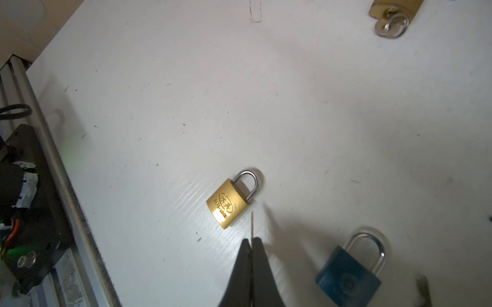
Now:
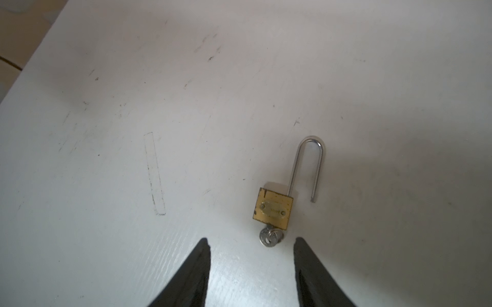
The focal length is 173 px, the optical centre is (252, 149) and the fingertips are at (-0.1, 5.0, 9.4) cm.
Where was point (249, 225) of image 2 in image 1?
[362, 23]
